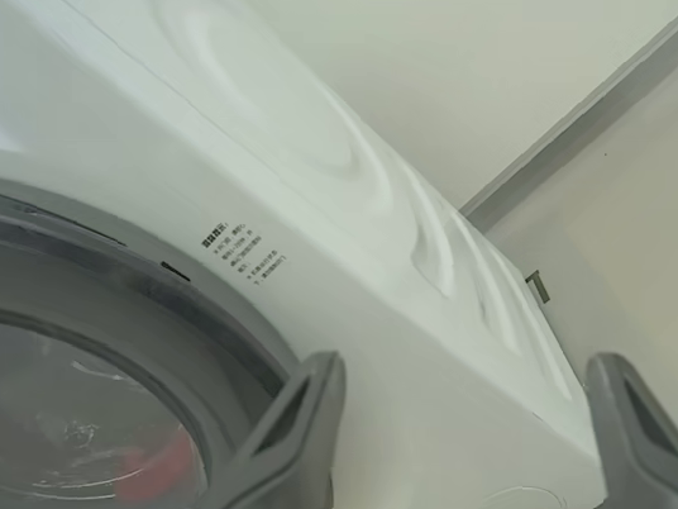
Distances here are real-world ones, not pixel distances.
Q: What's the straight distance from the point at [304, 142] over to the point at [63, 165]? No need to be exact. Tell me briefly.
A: Close to 17 cm.
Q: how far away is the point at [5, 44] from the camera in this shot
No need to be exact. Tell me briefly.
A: Roughly 35 cm.
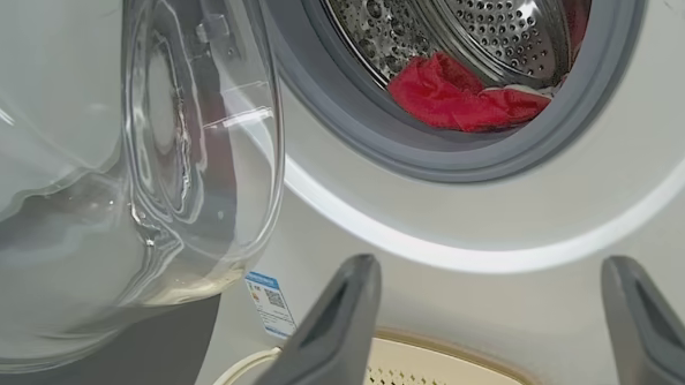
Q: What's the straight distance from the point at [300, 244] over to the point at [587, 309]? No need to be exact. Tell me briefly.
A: Close to 29 cm.
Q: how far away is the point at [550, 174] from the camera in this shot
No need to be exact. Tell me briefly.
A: Roughly 39 cm.
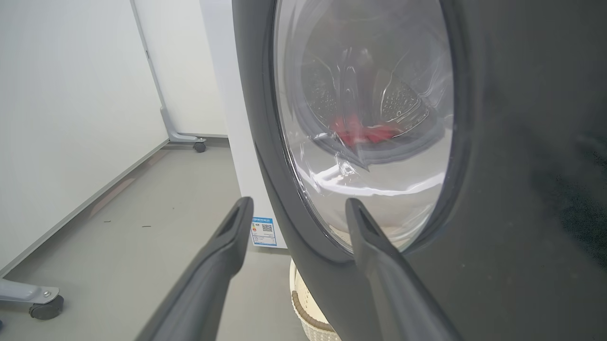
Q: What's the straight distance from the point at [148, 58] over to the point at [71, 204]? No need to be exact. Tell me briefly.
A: Close to 68 cm.
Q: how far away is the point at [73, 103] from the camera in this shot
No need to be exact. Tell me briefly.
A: Roughly 79 cm.
